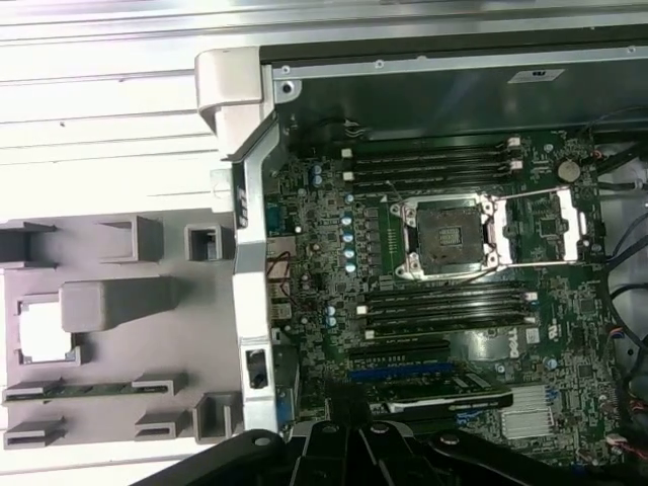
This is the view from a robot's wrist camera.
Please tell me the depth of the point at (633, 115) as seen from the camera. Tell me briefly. Its depth is about 34.8 cm.
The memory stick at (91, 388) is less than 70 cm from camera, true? yes
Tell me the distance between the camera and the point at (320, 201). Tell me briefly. The camera is 36.1 cm from the point at (320, 201).
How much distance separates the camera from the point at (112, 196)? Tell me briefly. Somewhere near 37.5 cm.
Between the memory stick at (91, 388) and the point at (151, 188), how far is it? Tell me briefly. Around 18.8 cm.
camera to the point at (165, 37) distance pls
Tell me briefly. I'd say 38.2 cm.
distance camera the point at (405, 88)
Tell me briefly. That's 24.4 cm.
